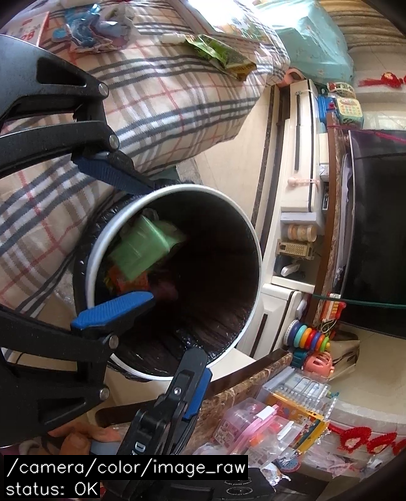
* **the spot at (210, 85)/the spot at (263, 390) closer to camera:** the spot at (210, 85)
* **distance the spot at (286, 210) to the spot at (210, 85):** 93.1 cm
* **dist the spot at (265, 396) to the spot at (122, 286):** 53.6 cm
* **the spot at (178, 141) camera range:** 18.2 cm
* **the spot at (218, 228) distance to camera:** 23.8 cm
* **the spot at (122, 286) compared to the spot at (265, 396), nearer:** the spot at (122, 286)
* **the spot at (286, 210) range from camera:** 98.8 cm
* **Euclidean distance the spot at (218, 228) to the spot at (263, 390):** 54.1 cm
